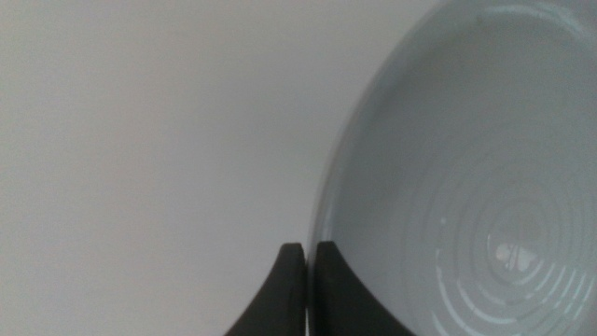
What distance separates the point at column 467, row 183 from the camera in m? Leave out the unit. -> 0.135
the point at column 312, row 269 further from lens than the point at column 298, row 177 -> no
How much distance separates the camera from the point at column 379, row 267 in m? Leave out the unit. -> 0.130
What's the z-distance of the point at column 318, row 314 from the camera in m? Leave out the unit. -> 0.099
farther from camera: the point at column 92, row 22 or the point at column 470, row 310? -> point at column 92, row 22
